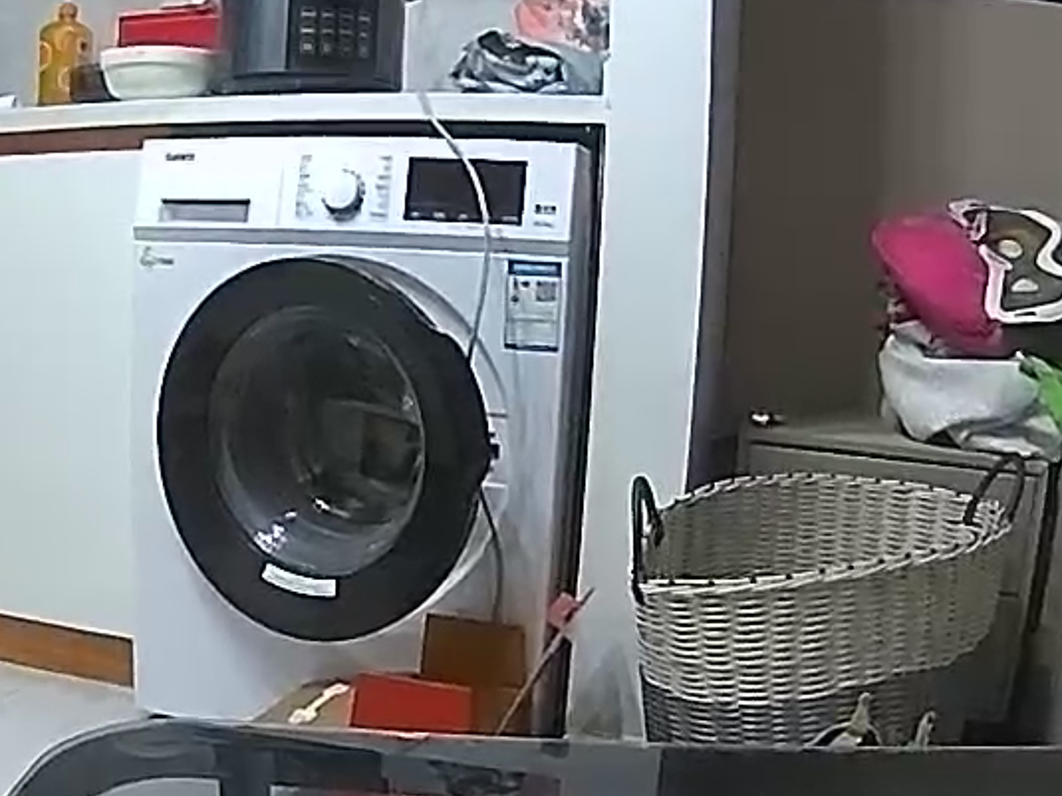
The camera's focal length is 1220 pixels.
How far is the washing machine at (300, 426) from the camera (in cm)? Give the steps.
Physical span ~ 56.9 cm
Edge pixels: (143, 426), (582, 426)
Apparent span = 582 - 143 = 439 px
Depth = focal length * physical span / apparent span = 1220 * 56.9 / 439 = 158.1 cm
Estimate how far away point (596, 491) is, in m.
1.477
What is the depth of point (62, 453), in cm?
179.1
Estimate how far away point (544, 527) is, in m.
1.473
